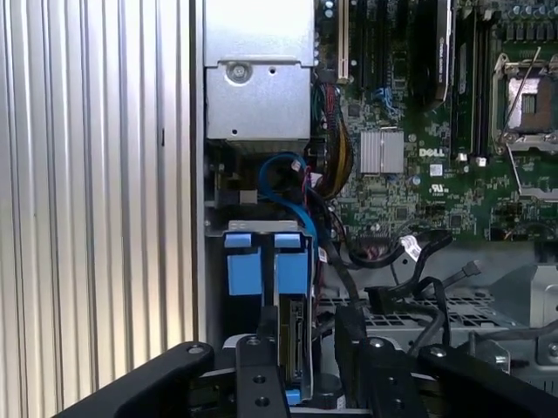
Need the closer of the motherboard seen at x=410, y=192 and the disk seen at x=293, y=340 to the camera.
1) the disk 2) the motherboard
1)
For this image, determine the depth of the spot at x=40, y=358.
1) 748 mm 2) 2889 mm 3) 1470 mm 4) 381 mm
4)
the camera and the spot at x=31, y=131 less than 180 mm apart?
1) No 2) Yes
1)
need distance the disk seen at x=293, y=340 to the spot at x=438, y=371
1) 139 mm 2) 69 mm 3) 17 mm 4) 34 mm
1)
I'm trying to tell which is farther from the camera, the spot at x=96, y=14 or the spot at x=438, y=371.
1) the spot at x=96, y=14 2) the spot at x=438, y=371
1)
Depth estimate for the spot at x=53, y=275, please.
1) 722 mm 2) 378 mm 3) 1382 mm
2)
